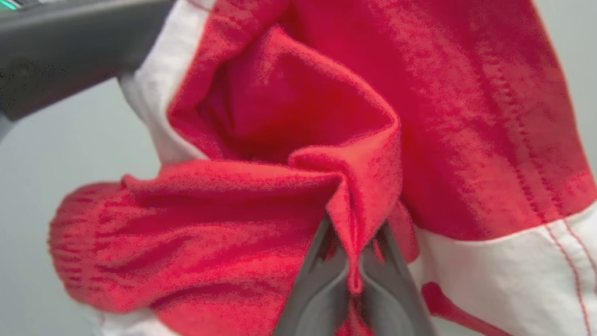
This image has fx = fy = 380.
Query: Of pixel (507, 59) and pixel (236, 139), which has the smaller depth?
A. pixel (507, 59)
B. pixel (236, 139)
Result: A
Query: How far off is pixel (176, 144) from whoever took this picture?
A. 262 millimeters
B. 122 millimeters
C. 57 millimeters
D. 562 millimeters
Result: B
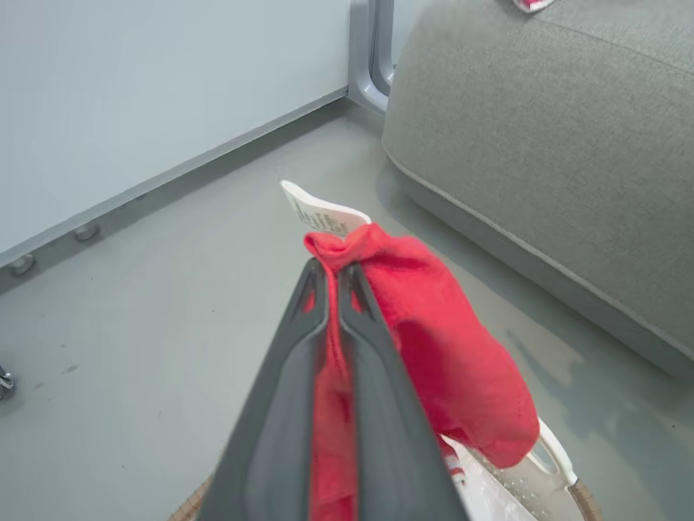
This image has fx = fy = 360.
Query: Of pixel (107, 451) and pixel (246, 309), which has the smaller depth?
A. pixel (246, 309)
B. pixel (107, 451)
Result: B
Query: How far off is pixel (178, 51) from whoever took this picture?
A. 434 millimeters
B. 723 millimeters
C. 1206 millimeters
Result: A
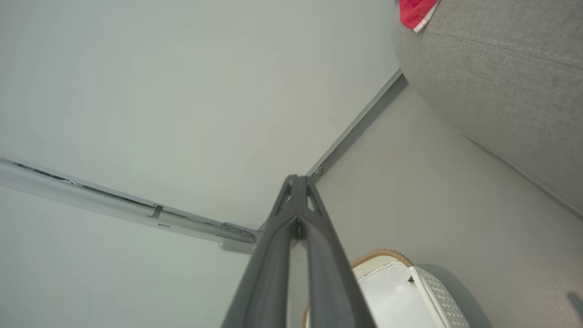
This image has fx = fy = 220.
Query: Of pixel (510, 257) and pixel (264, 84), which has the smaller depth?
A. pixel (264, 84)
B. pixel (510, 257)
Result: B
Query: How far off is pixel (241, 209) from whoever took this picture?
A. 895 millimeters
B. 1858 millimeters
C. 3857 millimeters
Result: A
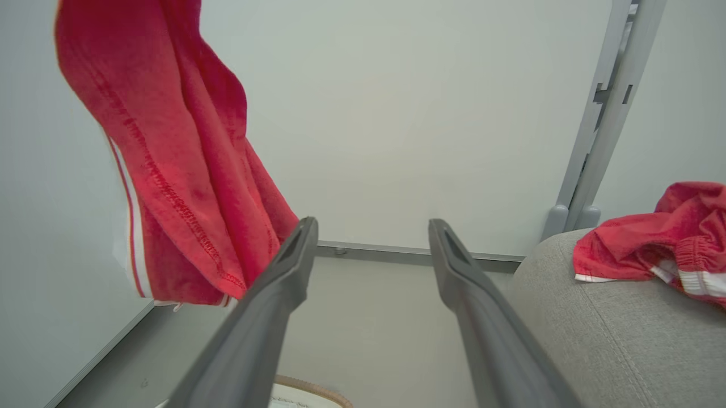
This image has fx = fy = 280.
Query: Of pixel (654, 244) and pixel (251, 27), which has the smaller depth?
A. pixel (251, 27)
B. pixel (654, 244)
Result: B
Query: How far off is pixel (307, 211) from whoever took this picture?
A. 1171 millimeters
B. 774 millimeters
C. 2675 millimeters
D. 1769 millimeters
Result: B
